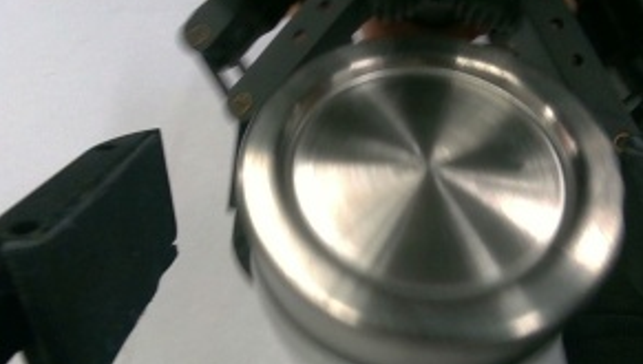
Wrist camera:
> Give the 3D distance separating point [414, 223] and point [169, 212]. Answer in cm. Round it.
5cm
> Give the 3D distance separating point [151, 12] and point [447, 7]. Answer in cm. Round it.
30cm
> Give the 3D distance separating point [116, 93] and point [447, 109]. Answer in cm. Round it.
28cm
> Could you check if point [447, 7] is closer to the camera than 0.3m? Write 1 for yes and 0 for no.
1
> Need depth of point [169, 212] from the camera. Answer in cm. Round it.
9cm
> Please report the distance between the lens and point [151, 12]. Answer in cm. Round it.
37cm
